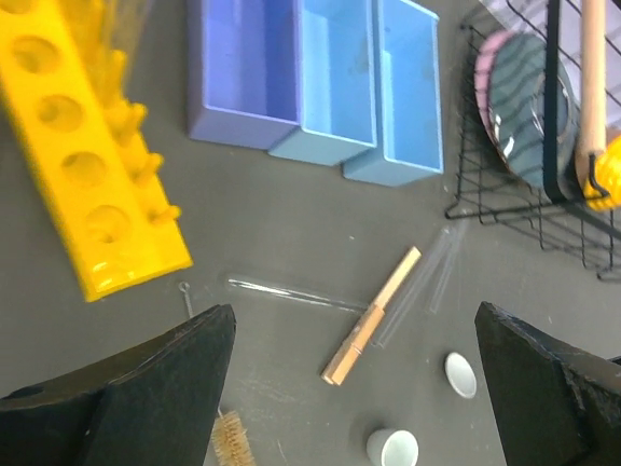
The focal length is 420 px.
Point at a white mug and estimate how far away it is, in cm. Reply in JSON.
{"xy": [391, 448], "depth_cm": 40.8}
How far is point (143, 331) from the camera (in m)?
0.321
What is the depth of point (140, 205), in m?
0.314
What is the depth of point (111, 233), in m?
0.239
